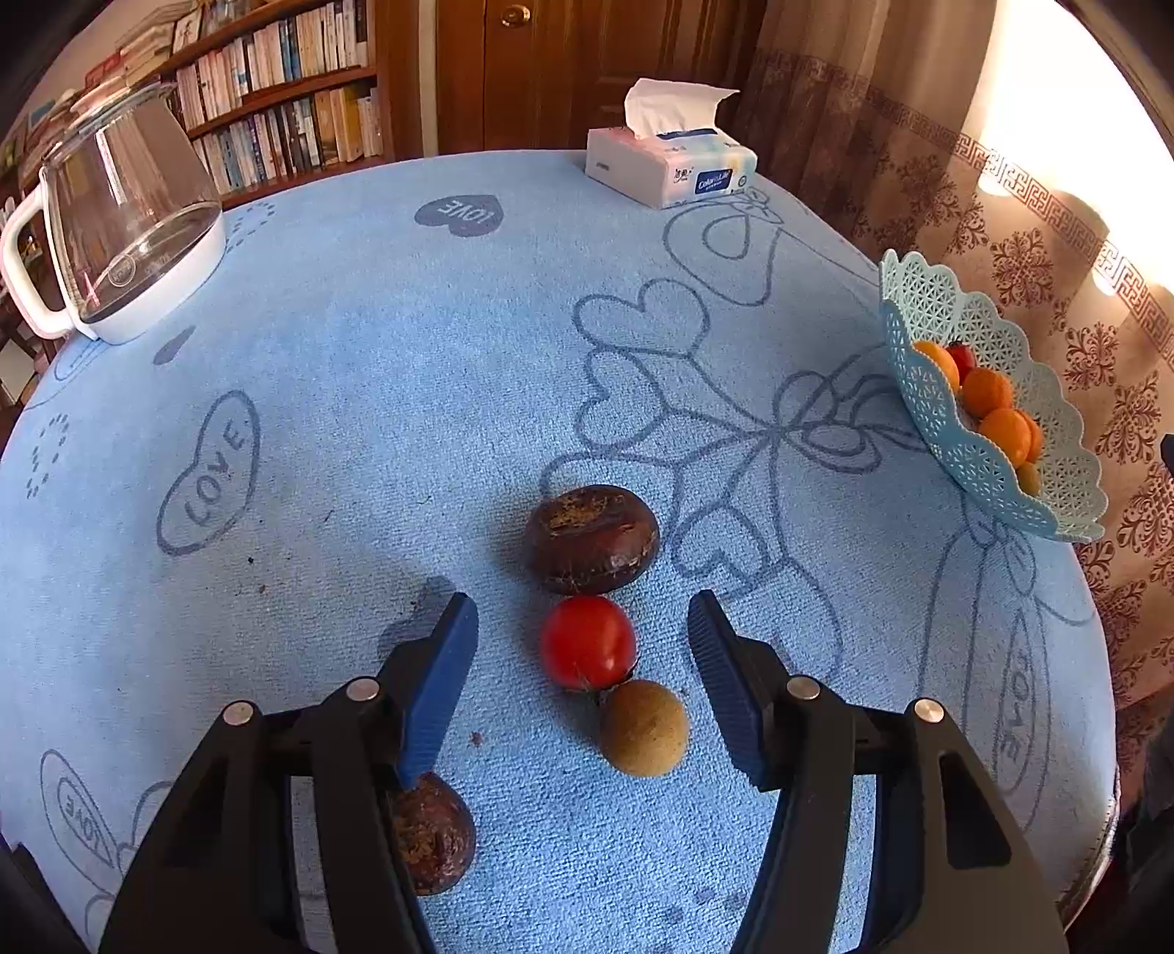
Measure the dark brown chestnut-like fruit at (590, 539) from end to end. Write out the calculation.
Real size: about 3.9 cm
Edges: (524, 539), (659, 539)
Size in pixels = 659 - 524 = 135 px
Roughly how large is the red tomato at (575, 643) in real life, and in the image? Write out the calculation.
Real size: about 2.7 cm
Edges: (539, 643), (635, 643)
Size in pixels = 635 - 539 = 96 px
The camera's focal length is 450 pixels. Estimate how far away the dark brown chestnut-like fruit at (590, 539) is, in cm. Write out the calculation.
Distance = focal length * real size / size in pixels = 450 * 3.9 / 135 = 13.0 cm
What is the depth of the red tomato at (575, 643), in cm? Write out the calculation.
Distance = focal length * real size / size in pixels = 450 * 2.7 / 96 = 12.7 cm
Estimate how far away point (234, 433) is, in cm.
15.9
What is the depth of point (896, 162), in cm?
54.4
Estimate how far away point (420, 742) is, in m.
0.067
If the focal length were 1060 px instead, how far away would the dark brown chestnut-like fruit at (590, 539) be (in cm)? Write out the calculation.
Distance = focal length * real size / size in pixels = 1060 * 3.9 / 135 = 30.6 cm
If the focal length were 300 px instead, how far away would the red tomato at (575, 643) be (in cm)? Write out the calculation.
Distance = focal length * real size / size in pixels = 300 * 2.7 / 96 = 8.4 cm
